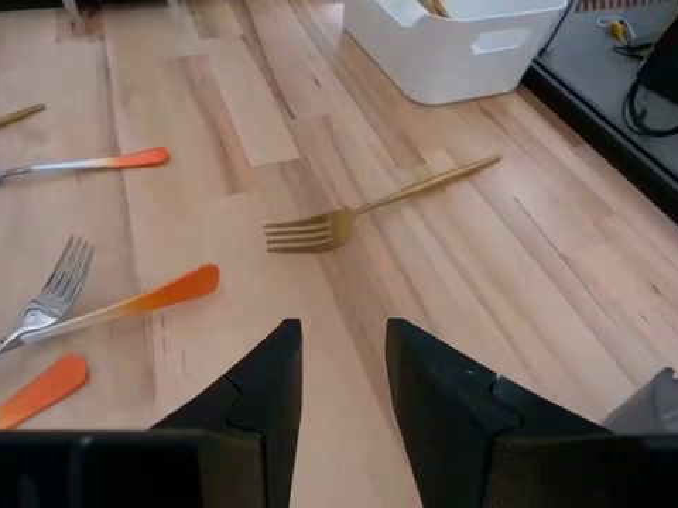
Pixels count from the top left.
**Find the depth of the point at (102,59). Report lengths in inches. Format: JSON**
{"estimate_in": 16.5}

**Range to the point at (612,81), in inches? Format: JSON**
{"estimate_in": 85.4}

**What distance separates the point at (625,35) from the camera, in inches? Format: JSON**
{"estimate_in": 95.6}

